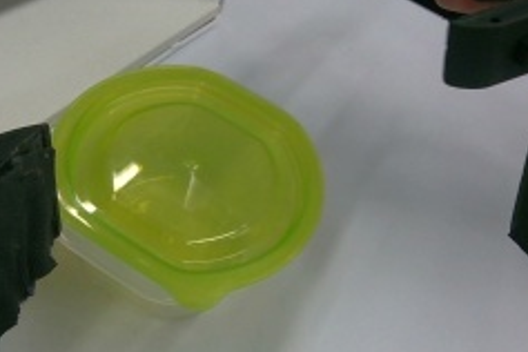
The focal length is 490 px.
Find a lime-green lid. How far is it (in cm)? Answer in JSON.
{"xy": [190, 177], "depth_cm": 19.0}
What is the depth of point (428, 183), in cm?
30.9
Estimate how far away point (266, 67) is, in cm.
34.4
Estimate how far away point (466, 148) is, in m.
0.346
